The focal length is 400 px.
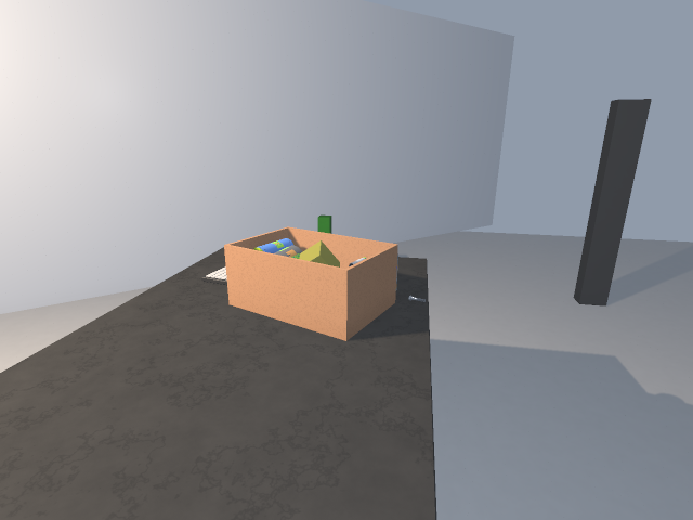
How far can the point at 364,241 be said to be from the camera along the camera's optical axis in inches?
43.97

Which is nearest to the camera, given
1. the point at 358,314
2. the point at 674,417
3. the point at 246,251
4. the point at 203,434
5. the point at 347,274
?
the point at 203,434

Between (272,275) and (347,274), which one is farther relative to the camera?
(272,275)

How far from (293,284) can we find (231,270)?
0.21 metres

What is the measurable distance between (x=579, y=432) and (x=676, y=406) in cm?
60.5

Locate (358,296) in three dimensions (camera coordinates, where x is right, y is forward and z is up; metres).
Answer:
(0.029, 0.928, -0.084)

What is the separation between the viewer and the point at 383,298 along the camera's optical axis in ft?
3.45

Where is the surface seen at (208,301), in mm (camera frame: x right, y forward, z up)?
(-386, 1121, -117)

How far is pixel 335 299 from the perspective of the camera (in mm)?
900

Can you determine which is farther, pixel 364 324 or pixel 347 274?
pixel 364 324

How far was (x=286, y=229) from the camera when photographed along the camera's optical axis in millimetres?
1245

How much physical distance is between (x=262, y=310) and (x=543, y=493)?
1273 mm

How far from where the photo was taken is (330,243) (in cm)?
118.0

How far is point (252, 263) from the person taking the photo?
39.85 inches

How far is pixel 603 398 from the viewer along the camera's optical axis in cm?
202.4

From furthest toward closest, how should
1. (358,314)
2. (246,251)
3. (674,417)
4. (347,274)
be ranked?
(674,417)
(246,251)
(358,314)
(347,274)

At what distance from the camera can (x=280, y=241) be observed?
117.9 centimetres

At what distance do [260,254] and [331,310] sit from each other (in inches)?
9.21

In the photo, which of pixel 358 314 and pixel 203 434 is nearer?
pixel 203 434

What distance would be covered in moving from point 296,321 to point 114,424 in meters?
0.43

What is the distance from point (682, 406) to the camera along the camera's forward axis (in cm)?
196.4

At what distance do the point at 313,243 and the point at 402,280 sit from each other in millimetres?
317

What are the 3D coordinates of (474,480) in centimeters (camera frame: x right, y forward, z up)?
(49.1, 153.3, -84.3)
